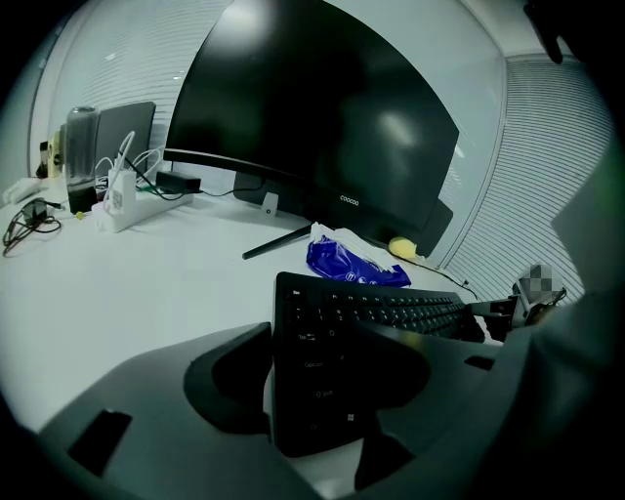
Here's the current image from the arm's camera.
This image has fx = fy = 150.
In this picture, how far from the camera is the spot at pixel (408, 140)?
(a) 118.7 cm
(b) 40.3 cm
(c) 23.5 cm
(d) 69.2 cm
c
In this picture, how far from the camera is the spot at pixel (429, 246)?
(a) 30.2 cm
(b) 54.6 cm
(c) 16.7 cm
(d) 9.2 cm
b
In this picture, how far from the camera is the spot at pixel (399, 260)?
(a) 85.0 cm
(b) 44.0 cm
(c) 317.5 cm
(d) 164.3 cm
b
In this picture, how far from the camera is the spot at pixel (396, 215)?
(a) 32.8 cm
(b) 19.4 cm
a
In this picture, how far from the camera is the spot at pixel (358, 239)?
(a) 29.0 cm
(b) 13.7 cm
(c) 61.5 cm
a
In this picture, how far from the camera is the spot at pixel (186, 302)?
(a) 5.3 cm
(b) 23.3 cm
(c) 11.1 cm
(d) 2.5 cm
c
